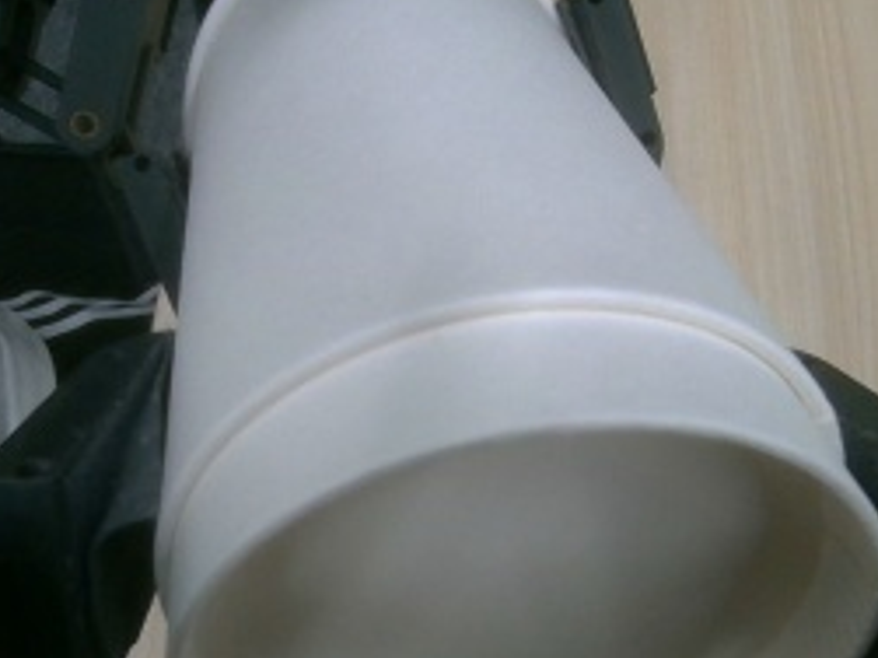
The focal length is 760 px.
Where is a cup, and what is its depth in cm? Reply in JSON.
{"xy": [456, 222], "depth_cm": 6.7}
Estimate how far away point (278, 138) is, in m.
0.087
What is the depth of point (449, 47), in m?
0.091
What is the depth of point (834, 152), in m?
0.256
